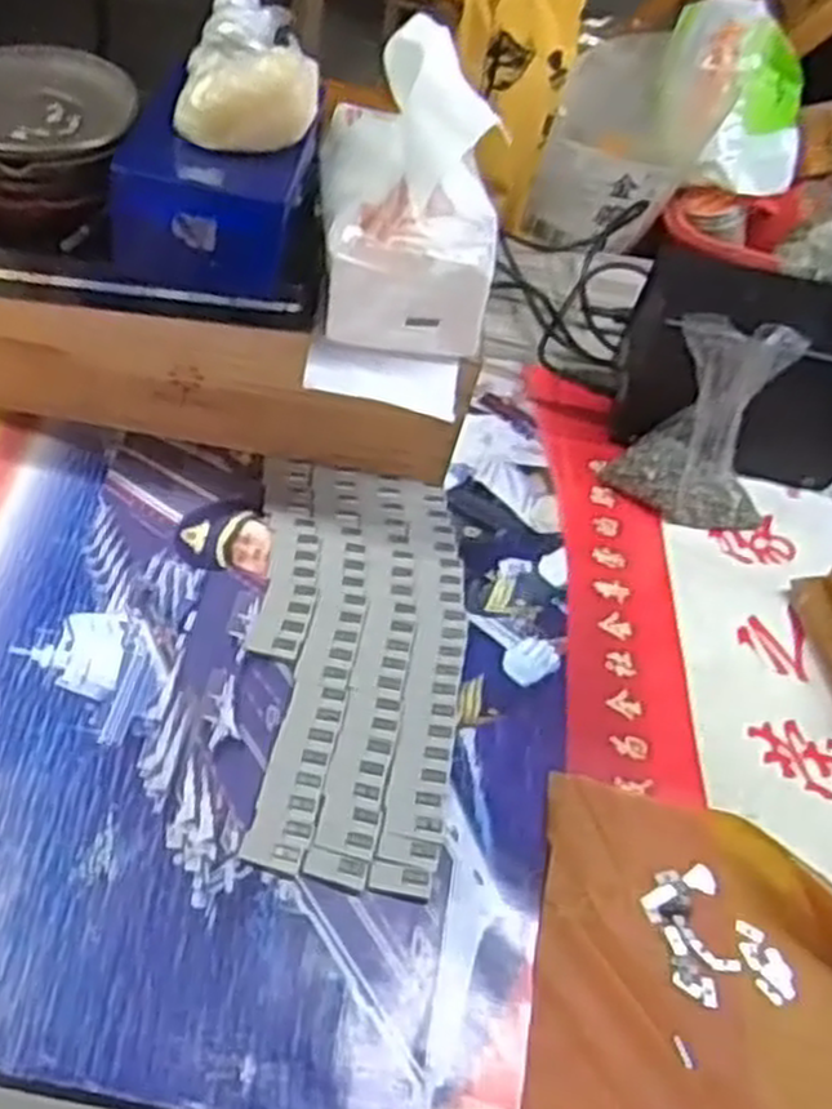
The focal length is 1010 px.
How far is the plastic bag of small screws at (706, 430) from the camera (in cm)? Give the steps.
Edge pixels: (727, 318), (671, 524)
Physical span ≈ 13.1 cm
Apparent span = √((727 - 671)² + (524 - 318)²) = 213 px
Distance from the camera = focal length · physical span / apparent span = 1010 · 13.1 / 213 = 62.1 cm
